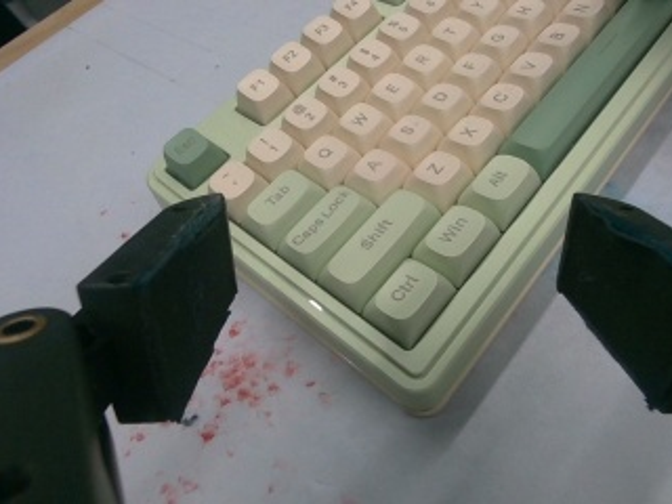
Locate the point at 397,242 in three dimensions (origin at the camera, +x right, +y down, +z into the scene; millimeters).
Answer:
(19, -3, 136)

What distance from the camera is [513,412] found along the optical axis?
0.418 feet

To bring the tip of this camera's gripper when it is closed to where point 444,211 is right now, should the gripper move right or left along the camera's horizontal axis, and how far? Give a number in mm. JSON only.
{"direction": "right", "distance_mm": 20}

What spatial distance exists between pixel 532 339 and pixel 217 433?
4.14 inches

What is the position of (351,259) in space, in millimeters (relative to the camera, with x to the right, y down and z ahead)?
(5, 2, 136)

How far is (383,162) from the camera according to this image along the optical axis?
0.152m

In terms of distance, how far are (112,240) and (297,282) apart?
11.6 cm

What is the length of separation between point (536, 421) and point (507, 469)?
16 mm

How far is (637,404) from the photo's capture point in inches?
4.67

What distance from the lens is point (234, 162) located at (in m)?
0.165

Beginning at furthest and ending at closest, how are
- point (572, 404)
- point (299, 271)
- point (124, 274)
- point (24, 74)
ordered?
point (24, 74), point (299, 271), point (572, 404), point (124, 274)

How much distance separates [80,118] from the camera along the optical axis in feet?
0.929

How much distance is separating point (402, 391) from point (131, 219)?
0.520 ft

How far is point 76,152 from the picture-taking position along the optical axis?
26.5 cm

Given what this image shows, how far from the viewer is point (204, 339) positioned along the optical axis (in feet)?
0.308

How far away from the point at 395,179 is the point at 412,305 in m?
0.047

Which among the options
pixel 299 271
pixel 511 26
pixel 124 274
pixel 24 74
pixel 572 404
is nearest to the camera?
pixel 124 274

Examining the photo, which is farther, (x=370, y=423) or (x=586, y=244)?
(x=370, y=423)

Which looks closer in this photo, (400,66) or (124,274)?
(124,274)

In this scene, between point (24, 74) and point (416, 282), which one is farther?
point (24, 74)

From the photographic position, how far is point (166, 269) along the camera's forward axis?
0.080 m

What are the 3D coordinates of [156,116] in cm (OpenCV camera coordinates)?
(-9.9, -7.5, 26.2)

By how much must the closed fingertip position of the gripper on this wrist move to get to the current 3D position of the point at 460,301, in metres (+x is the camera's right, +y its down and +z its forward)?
(0.022, 0.018, 0.020)

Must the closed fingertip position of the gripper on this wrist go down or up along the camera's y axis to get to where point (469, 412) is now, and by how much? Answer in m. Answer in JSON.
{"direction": "down", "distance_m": 0.052}

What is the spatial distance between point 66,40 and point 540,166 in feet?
1.171

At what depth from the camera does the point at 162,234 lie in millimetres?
89

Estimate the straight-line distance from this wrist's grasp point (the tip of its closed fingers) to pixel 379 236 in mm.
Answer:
31
